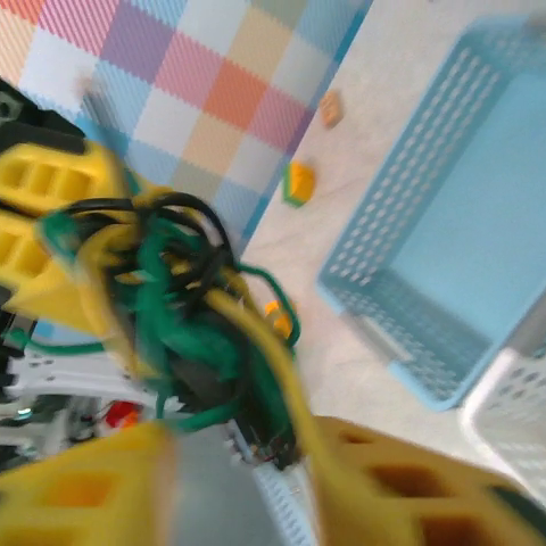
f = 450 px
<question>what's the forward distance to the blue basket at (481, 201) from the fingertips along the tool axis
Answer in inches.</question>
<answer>14.0</answer>
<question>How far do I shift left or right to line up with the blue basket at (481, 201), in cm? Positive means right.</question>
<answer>24.1</answer>
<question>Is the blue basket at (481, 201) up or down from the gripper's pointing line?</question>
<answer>down</answer>
